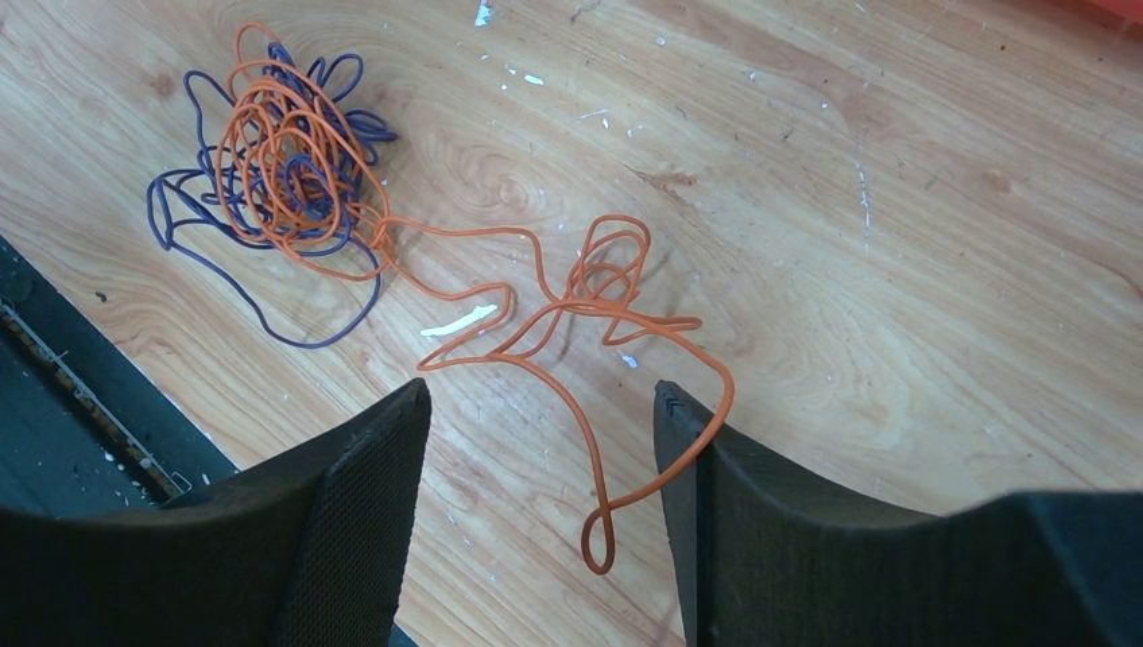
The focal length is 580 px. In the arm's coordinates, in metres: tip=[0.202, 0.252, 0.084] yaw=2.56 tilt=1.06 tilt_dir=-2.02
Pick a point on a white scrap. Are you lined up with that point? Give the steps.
White scrap: at (481, 310)
Going straight down, the gripper lands at: (594, 405)
Gap right in the picture ≈ -0.046 m
Gap up in the picture ≈ 0.038 m
Picture right, in the arm's axes = (cos(yaw), sin(yaw)) = (cos(2.56), sin(2.56)) = (-0.836, 0.549)
Picture up, in the arm's axes = (-sin(yaw), cos(yaw)) = (-0.549, -0.836)
Move = gap right × picture right + gap up × picture up = -0.046 × (-0.836, 0.549) + 0.038 × (-0.549, -0.836) = (0.018, -0.057) m
Target = tip + move = (0.202, 0.252) + (0.018, -0.057) = (0.220, 0.195) m
Length of the move = √(0.018² + (-0.057)²) = 0.060 m
Lined up (within 0.02 m)? 0.060 ≥ 0.02, so no
